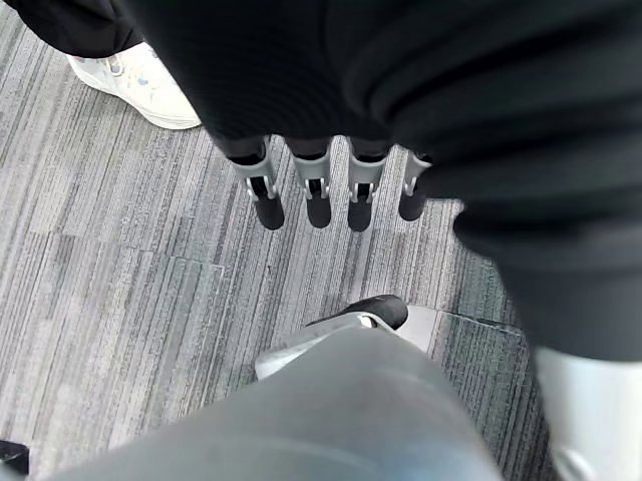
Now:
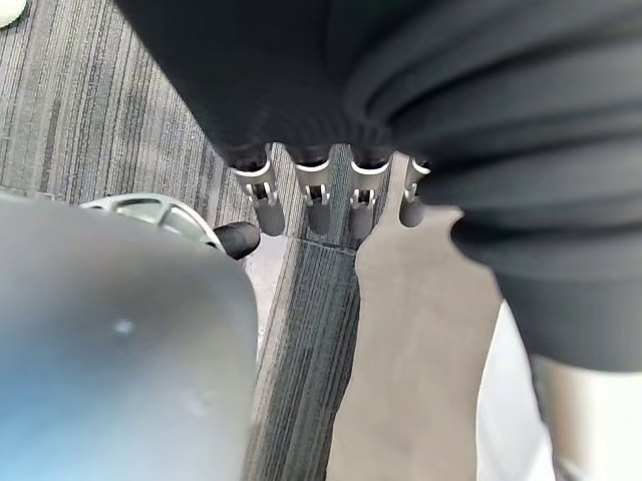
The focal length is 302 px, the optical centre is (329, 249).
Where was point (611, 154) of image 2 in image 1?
moved
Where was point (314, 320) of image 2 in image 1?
[470, 416]
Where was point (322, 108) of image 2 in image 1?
on the gripper
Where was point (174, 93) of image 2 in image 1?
hidden
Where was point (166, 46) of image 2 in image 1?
on the gripper
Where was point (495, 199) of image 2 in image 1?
on the gripper
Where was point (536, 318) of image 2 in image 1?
on the gripper
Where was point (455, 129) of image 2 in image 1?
on the gripper
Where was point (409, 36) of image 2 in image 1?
on the gripper
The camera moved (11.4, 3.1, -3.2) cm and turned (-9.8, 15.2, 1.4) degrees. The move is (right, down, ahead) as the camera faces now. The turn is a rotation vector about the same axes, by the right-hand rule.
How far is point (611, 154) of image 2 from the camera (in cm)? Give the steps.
Same point in image 1: it moved, so can't triangulate
Depth by eye: about 4.8 cm
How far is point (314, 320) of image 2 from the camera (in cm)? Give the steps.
Same point in image 1: (470, 416)
Lens distortion: small
Without the rotation = (470, 416) rotated by (9.8, -15.2, -1.4) degrees = (378, 342)
Disparity in x = 378 - 314 = 64 px
Pixels from centre = 378 - 329 = 49 px
Depth = (focal length * move right - pixels from centre * move ahead) / disparity = (302 * 11.4 - 49 * (-3.2)) / 64 = (3442.8 - (-156.8)) / 64 = 3599.6 / 64 = 56.2 cm
